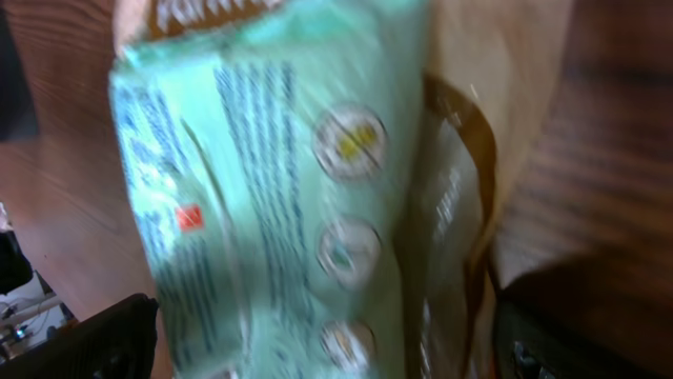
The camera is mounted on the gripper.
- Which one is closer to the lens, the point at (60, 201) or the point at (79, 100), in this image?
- The point at (79, 100)
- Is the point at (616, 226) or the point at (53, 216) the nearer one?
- The point at (616, 226)
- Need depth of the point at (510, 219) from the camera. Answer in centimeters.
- 8.8 centimeters
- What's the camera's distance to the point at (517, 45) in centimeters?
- 7.5 centimeters
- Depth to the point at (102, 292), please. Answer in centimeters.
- 35.0 centimeters
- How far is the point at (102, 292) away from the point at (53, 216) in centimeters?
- 10.8 centimeters
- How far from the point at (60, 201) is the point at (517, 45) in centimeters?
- 41.3 centimeters
